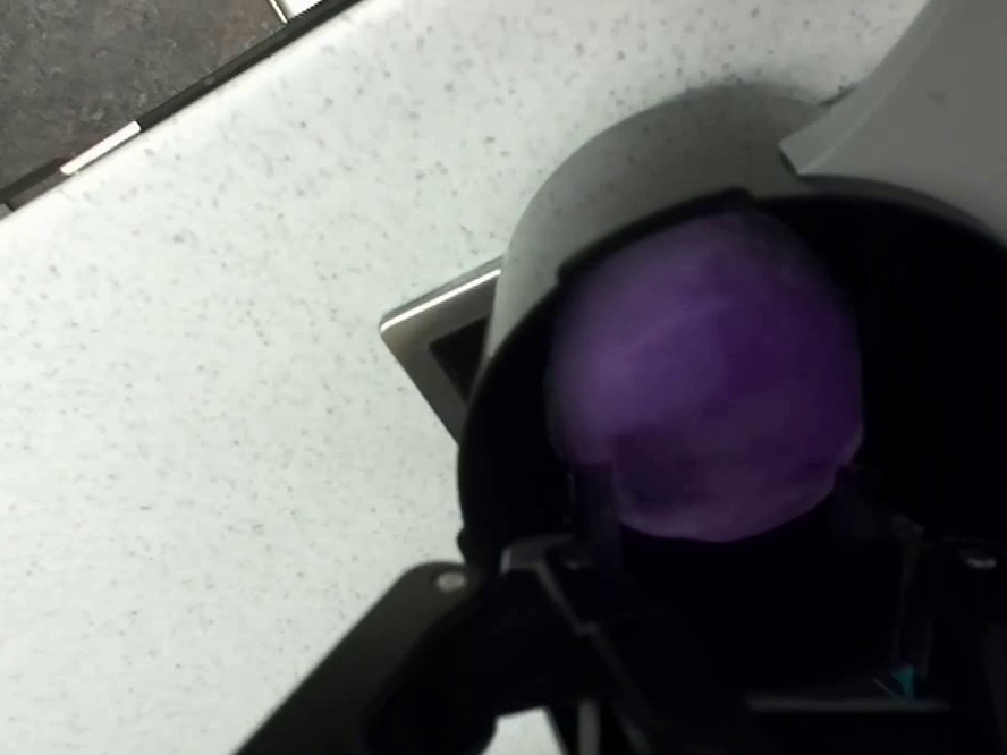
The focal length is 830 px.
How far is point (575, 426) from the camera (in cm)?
17.5
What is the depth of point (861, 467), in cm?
15.9
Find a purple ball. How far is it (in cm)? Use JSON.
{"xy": [707, 349], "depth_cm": 16.2}
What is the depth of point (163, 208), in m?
0.213
